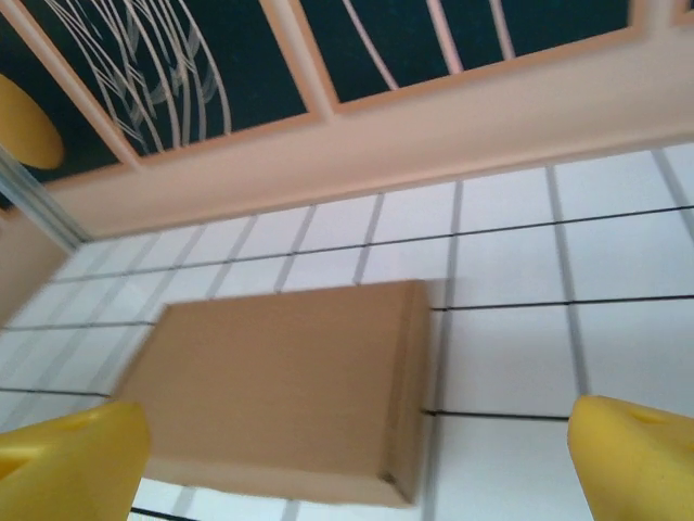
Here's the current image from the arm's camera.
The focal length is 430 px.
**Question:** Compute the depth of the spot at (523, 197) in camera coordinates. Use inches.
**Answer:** About 17.9 inches

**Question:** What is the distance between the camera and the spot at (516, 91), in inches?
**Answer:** About 18.3 inches

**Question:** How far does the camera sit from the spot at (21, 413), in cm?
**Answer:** About 50.4 centimeters

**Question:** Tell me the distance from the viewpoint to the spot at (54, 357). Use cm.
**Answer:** About 56.4 centimeters

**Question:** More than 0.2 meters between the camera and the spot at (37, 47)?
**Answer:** Yes

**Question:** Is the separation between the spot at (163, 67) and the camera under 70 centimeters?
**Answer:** Yes

